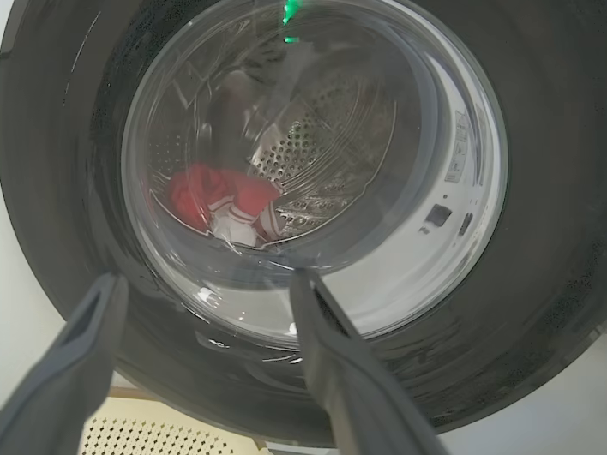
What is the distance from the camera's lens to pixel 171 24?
289 millimetres

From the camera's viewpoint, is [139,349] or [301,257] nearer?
[139,349]

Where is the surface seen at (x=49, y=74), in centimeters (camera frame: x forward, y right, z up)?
(25.9, -17.5, 10.7)

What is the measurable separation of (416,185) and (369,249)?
86 mm

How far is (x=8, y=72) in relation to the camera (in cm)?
25.1

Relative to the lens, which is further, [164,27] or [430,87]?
[430,87]

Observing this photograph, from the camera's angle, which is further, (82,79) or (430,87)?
(430,87)

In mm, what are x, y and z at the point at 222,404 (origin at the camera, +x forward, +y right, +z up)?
(389, -75, -165)

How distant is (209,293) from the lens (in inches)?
16.95

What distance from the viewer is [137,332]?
0.367 meters

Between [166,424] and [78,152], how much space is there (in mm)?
373

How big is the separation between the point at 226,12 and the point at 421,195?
269 millimetres

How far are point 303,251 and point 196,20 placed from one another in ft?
0.926

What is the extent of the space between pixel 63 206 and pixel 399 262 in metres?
0.357

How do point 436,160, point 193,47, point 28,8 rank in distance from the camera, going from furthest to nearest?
point 436,160
point 193,47
point 28,8

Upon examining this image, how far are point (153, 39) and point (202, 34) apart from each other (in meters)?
0.044

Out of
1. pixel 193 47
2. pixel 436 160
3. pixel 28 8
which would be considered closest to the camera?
pixel 28 8

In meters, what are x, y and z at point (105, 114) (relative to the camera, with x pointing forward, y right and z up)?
(0.298, -0.152, 0.087)

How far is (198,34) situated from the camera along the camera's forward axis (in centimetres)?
31.4

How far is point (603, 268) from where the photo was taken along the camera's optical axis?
0.327m

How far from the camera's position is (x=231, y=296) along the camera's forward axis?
0.448m

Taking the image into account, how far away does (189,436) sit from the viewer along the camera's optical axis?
52.9 centimetres

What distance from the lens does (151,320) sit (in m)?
0.378
